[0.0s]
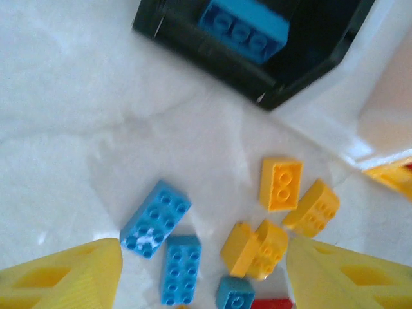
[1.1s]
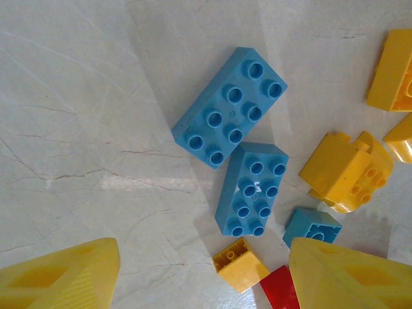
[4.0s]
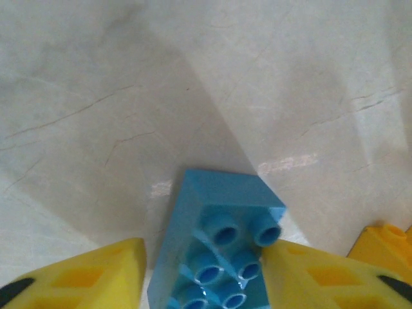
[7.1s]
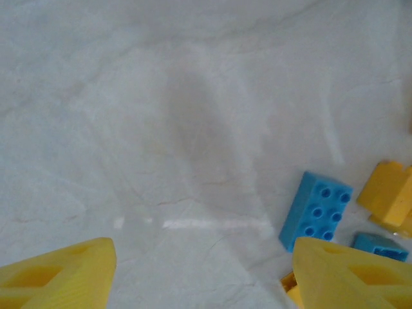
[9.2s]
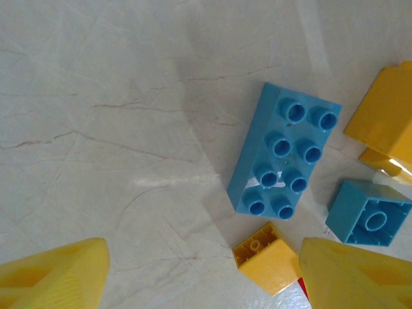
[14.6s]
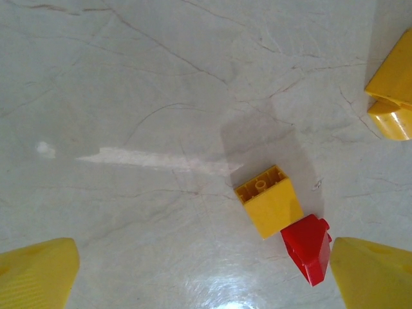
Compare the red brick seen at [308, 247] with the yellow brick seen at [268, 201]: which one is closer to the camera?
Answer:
The yellow brick.
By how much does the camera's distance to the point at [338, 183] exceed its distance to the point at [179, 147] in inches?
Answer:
1.9in.
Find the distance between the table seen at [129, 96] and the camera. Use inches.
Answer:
4.6in.
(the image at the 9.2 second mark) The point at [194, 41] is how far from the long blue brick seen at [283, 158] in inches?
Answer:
2.6in.
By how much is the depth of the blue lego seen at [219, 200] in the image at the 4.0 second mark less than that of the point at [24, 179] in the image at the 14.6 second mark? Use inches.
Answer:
1.9in.
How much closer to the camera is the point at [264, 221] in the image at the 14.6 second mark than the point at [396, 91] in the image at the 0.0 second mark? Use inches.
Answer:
3.0in.
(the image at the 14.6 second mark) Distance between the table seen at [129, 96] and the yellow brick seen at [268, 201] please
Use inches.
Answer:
3.8in.
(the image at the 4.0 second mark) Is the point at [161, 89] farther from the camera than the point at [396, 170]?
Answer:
Nope.
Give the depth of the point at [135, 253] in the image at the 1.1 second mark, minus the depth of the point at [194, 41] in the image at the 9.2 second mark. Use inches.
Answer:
3.0in.
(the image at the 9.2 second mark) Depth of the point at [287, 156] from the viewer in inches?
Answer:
4.6in.
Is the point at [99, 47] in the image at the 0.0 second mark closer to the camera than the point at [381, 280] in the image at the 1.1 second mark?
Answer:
Nope.
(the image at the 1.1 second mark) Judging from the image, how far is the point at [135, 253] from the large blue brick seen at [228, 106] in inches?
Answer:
5.1in.
